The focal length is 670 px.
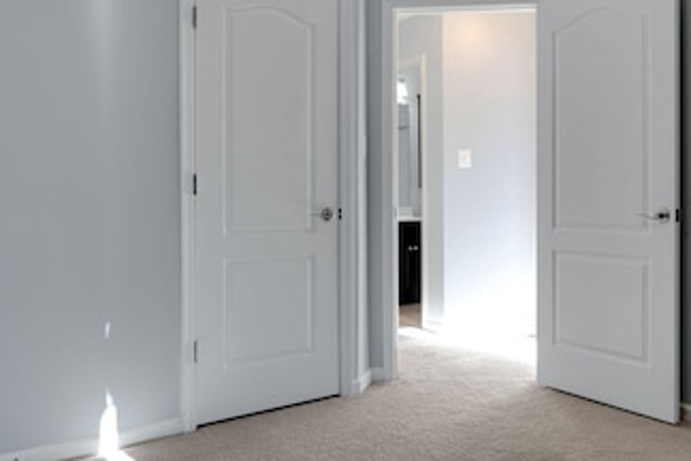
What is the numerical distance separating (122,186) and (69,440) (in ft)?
3.37

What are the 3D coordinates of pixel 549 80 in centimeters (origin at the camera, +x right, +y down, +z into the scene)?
(110, -81, 346)

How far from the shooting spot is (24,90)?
279 centimetres

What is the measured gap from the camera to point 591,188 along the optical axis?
3.25 meters

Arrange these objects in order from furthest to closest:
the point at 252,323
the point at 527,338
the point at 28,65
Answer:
the point at 527,338, the point at 252,323, the point at 28,65

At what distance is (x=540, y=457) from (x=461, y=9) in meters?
2.41

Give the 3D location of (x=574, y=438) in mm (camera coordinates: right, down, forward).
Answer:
(990, 893, 2811)

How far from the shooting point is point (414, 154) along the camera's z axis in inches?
248

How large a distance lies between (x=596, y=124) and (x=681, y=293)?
36.2 inches

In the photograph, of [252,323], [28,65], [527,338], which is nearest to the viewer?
[28,65]

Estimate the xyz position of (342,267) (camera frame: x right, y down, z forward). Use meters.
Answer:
(0.00, 0.19, 3.58)

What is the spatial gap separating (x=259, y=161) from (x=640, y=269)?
6.23 feet

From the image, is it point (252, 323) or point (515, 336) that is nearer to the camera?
point (252, 323)

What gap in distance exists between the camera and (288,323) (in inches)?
136

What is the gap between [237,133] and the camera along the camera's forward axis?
3.27m

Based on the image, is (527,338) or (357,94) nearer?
(357,94)

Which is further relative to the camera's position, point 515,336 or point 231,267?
point 515,336

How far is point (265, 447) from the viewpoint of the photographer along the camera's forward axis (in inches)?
116

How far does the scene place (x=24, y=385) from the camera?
9.27 feet

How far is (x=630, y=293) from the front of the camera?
10.1 feet

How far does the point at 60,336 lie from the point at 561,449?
205 centimetres

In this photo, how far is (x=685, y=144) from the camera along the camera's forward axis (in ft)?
9.68

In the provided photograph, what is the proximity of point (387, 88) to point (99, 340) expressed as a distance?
75.3 inches
